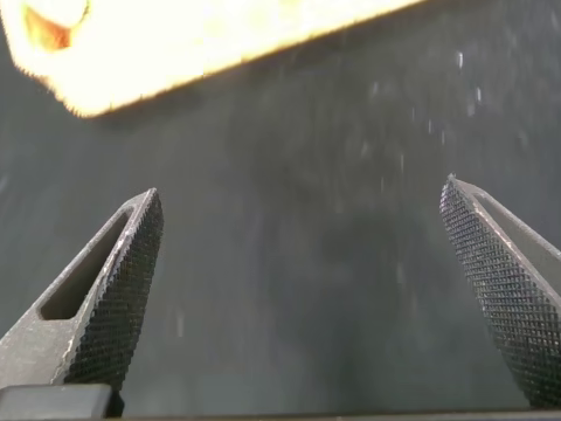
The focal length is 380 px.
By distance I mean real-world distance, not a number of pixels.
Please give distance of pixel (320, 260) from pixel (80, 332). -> approx. 9 inches
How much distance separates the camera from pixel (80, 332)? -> approx. 3 inches
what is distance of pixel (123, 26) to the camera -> approx. 13 inches
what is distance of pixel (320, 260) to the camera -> approx. 12 inches
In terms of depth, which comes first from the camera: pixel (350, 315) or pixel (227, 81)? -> pixel (350, 315)
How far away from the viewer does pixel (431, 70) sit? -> approx. 13 inches
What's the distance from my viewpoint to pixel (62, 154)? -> approx. 13 inches
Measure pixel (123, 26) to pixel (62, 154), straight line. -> approx. 5 inches
